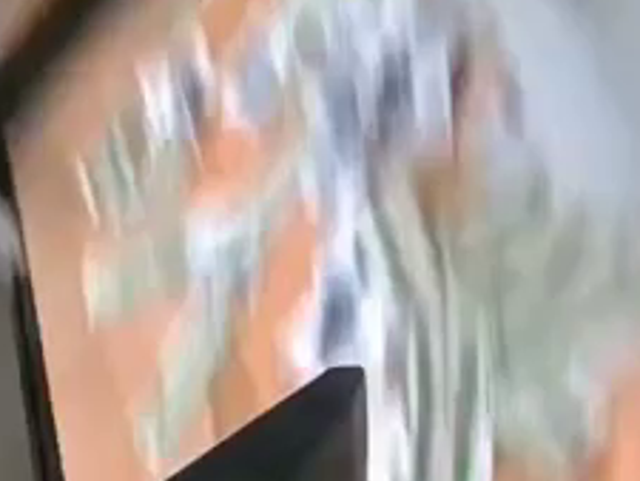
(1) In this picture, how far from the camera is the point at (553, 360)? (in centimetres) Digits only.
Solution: 30.5
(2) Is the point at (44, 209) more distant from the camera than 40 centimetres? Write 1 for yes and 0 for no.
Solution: 1
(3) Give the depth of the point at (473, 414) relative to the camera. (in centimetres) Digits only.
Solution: 32.1
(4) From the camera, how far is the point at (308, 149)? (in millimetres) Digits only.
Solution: 440
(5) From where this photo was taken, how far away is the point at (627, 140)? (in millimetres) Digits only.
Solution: 313
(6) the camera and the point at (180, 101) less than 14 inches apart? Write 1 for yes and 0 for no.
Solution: 0
